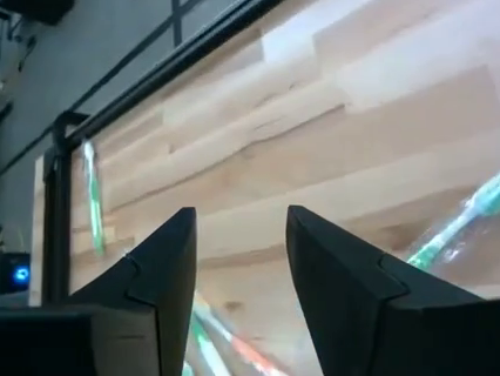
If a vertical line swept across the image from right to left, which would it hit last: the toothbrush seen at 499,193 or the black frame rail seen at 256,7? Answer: The black frame rail.
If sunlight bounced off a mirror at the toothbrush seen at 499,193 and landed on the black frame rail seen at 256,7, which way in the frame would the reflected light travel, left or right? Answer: Left.
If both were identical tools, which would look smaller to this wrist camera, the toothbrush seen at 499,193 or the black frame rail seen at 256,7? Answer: The black frame rail.
